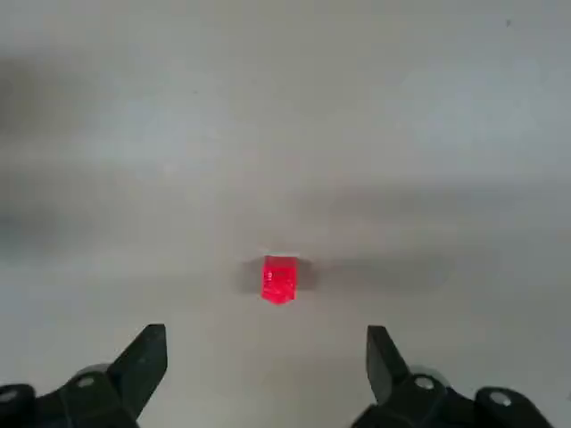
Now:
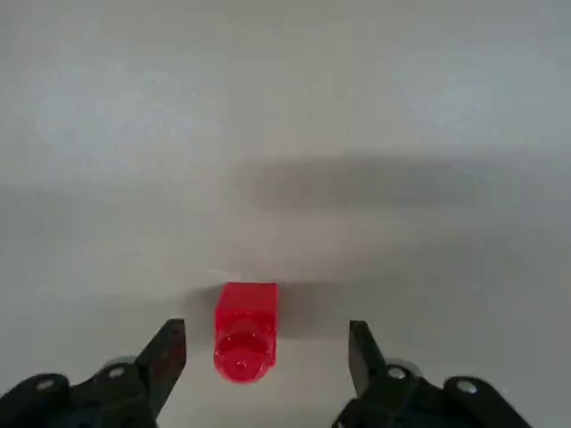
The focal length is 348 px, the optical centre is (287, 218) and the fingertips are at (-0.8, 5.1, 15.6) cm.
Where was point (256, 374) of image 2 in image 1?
[288, 298]
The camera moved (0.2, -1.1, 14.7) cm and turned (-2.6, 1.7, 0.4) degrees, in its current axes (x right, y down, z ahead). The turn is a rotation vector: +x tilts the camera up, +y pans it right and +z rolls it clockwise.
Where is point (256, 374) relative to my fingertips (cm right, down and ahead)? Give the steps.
Same point in image 1: (288, 298)
Lens distortion: small
Corrected for the turn = (288, 298) rotated by (2.6, -1.7, -0.4) degrees = (278, 282)
Shift in y = 282 - 374 = -92 px
Pixels from centre = 282 - 218 = 64 px
Depth = (focal length * move down - pixels from centre * move ahead) / shift = (348 * (-1.1) - 64 * 14.7) / (-92) = (-382.8 - 940.8) / (-92) = -1323.6 / (-92) = 14.4 cm
Right of the camera = (x - centre x) * depth / focal length = (256 - 287) * 14.4 / 348 = -1.3 cm
Down from the camera = (y - centre y) * depth / focal length = (374 - 218) * 14.4 / 348 = 6.5 cm
Offset = (right, down, depth) - fingertips = (-1.3, 6.5, 14.4) - (-0.8, 5.1, 15.6) = (-0.5, 1.4, -1.2) cm
Would closing now pinch that exact spot? maybe
